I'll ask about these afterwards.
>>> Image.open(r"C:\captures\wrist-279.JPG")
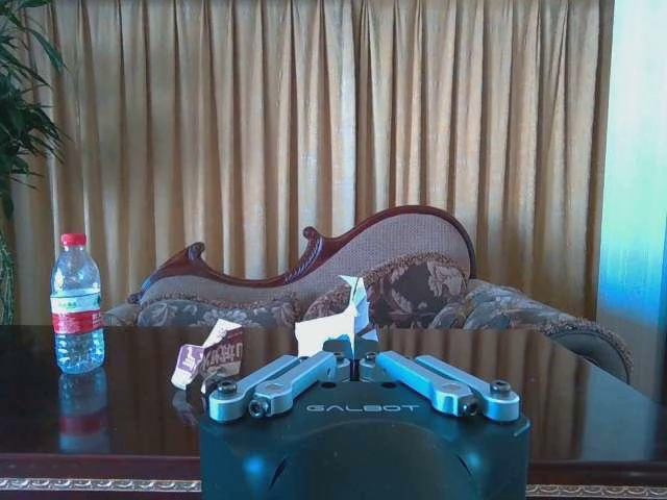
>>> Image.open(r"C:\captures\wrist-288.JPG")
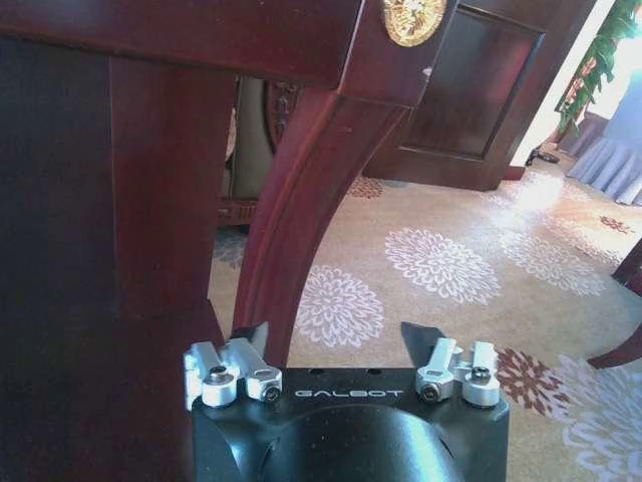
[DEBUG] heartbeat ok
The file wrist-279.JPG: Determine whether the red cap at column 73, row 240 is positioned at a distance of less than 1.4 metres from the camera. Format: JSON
{"result": true}

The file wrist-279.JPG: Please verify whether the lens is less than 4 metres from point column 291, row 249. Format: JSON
{"result": true}

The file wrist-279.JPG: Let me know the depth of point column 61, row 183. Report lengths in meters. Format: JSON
{"result_m": 2.49}

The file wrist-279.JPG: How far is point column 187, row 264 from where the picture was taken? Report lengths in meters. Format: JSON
{"result_m": 2.00}

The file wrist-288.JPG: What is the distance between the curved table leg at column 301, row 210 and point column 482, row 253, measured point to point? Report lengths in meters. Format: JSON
{"result_m": 1.39}

